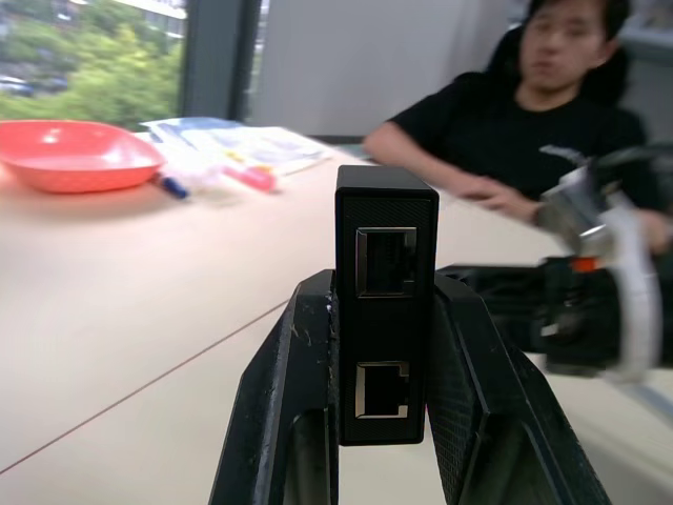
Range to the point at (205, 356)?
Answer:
Roughly 0.27 m from the viewpoint.
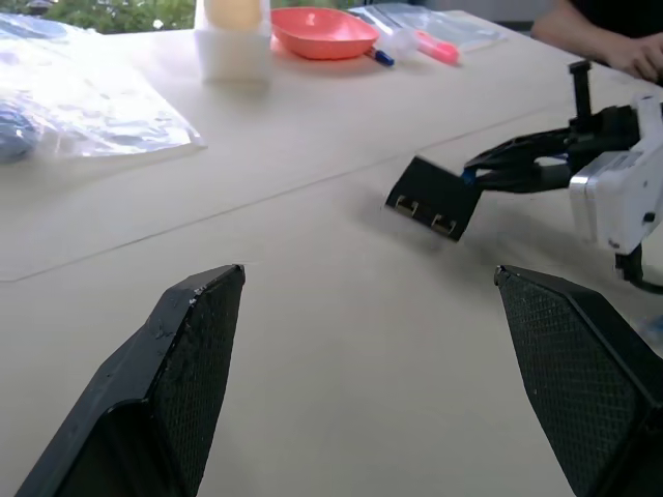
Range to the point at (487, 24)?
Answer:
Roughly 0.81 m from the viewpoint.
